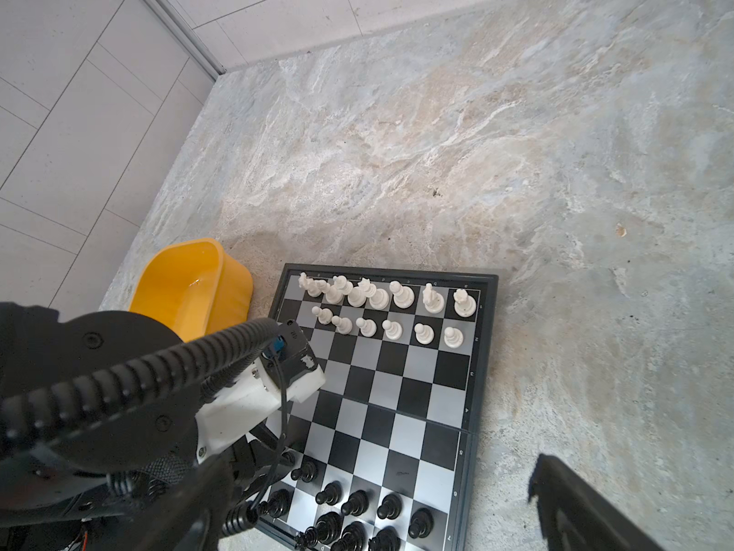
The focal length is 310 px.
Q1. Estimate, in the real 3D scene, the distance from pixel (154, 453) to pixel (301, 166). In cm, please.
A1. About 43.4 centimeters.

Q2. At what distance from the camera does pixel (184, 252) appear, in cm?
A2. About 45.4 centimeters.

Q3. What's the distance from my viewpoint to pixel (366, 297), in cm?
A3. About 31.7 centimeters.

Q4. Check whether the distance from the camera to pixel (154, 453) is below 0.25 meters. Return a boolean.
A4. True

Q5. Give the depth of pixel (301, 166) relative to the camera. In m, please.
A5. About 0.487 meters.

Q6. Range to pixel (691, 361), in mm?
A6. About 206 millimeters.

